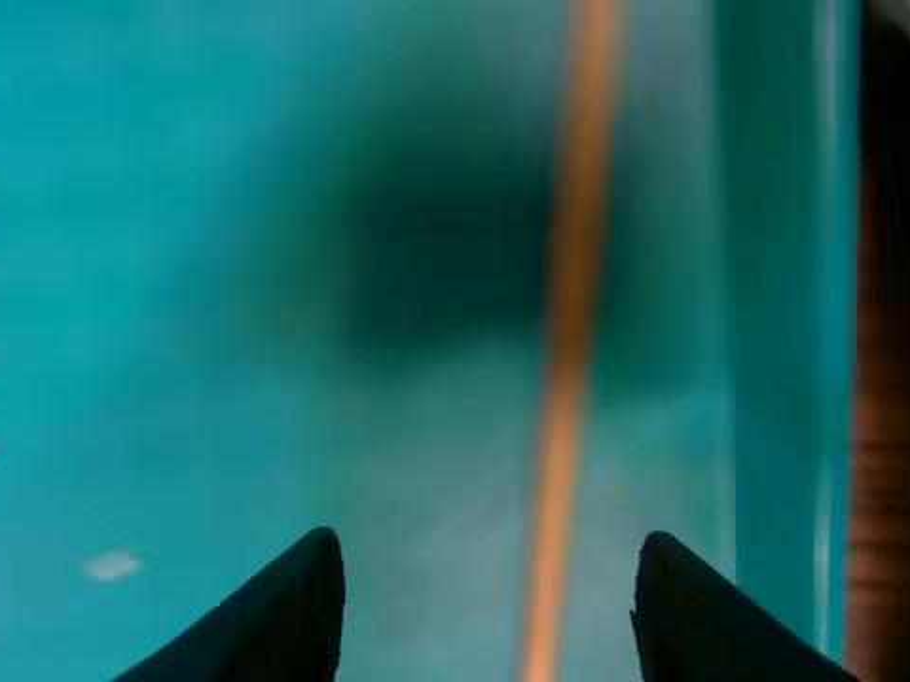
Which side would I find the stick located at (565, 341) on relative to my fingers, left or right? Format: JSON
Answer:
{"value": "right"}
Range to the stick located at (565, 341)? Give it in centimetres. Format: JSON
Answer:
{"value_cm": 12.5}
